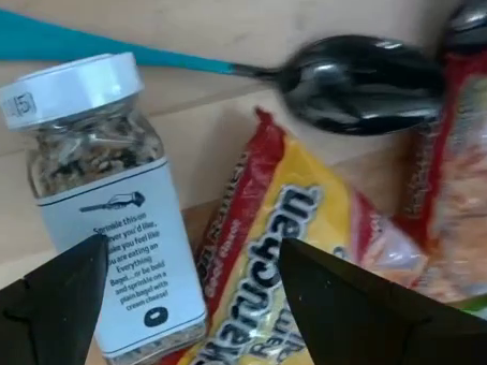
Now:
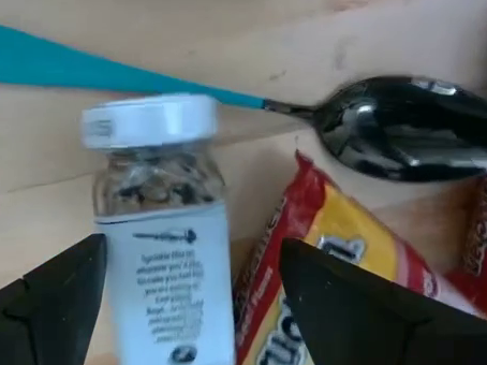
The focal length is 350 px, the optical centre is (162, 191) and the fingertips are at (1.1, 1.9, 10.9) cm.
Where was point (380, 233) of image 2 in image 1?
[335, 181]
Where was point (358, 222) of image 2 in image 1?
[316, 171]
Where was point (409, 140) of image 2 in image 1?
[363, 95]
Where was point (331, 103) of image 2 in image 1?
[293, 63]
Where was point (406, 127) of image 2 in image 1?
[360, 83]
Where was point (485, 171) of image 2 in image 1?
[424, 120]
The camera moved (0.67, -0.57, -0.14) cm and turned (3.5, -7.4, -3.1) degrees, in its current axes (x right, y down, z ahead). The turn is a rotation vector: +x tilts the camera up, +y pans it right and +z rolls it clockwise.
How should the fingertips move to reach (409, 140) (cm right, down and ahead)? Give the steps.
Match in image 1: (363, 95)
Lens distortion: small
With the camera's turn undone = (363, 95) rotated by (-3.5, 7.4, 3.1) degrees = (430, 123)
Parallax in x = 430 − 409 = 21 px
Pixels from centre = 430 − 162 = 268 px
Depth = (focal length × move right − pixels from centre × move ahead) / parallax = (350 × 0.67 − 268 × (-0.14)) / 21 = (234.5 − (-37.52)) / 21 = 272.02 / 21 = 13.0 cm
Right of the camera = (x − centre x) × depth / focal length = (409 − 162) × 13.0 / 350 = 9.2 cm
Down from the camera = (y − centre y) × depth / focal length = (140 − 191) × 13.0 / 350 = -1.9 cm
From the fingertips = (right, down, depth) − fingertips = (9.2, -1.9, 13.0) − (1.1, 1.9, 10.9) = (8.1, -3.8, 2.1) cm
Between the fingers? no
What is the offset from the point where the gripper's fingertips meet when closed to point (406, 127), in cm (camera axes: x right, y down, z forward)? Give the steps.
Match in image 1: (360, 83)
Lens distortion: small
With the camera's turn undone = (360, 83) rotated by (-3.5, 7.4, 3.1) degrees = (426, 110)
Parallax in x = 426 − 406 = 20 px
Pixels from centre = 426 − 162 = 264 px
Depth = (focal length × move right − pixels from centre × move ahead) / parallax = (350 × 0.67 − 264 × (-0.14)) / 20 = (234.5 − (-36.96)) / 20 = 271.46 / 20 = 13.6 cm
Right of the camera = (x − centre x) × depth / focal length = (406 − 162) × 13.6 / 350 = 9.5 cm
Down from the camera = (y − centre y) × depth / focal length = (127 − 191) × 13.6 / 350 = -2.5 cm
From the fingertips = (right, down, depth) − fingertips = (9.5, -2.5, 13.6) − (1.1, 1.9, 10.9) = (8.4, -4.4, 2.7) cm
Between the fingers? no
